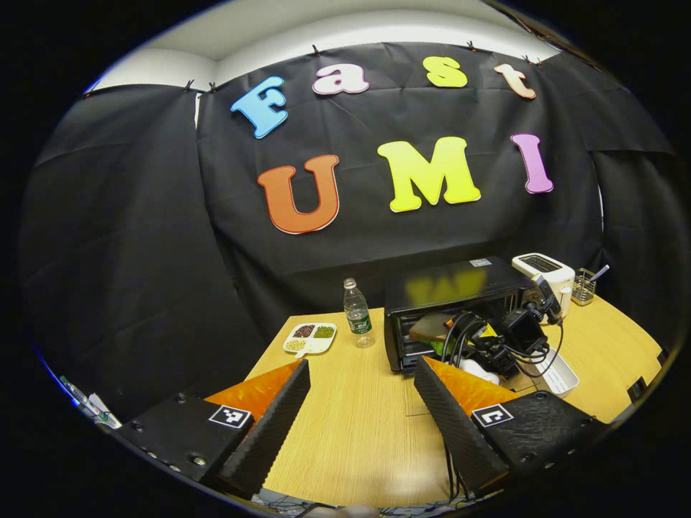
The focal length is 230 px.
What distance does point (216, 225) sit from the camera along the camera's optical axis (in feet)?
2.616

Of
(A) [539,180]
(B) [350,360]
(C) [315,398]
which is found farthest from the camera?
(A) [539,180]

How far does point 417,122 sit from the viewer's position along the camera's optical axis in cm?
68.2

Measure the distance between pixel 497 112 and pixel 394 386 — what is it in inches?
44.01

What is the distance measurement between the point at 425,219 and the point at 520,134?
1.958 feet

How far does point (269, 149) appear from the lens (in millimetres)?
760

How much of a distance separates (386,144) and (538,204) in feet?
2.127

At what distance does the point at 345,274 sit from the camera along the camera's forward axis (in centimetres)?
80.9

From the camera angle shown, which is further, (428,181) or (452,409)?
(428,181)

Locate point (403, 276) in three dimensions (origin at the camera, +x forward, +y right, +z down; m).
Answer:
(0.540, 0.139, 0.048)

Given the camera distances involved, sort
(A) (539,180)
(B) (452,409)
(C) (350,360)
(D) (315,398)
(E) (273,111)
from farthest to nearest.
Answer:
(E) (273,111), (A) (539,180), (C) (350,360), (D) (315,398), (B) (452,409)

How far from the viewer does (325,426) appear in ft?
1.110

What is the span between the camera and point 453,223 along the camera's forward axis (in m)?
0.723

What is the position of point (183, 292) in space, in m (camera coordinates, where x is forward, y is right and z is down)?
(0.639, -0.558, 0.124)

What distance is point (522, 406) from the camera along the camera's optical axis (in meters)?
0.053

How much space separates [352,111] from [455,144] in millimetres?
406

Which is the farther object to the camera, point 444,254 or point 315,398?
point 444,254

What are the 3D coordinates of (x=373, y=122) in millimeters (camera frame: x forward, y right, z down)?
(704, 89, -571)

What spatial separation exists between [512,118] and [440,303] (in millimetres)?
914

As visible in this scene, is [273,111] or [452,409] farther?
[273,111]

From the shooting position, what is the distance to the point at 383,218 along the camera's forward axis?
2.504ft

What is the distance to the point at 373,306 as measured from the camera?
0.819 metres

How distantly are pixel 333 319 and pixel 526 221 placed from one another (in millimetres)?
836
